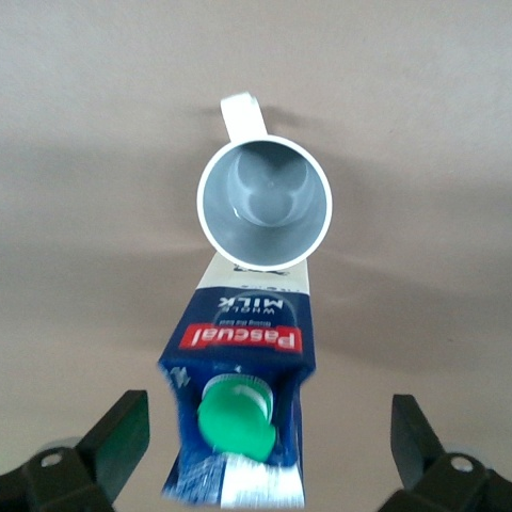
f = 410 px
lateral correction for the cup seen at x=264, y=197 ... Left.
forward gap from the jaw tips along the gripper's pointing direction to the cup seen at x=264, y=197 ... 0.188 m.
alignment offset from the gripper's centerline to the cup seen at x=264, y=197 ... Left: 0.017 m, up: 0.098 m.
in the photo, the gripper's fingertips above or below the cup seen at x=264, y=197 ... Below.
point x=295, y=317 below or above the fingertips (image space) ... Above.
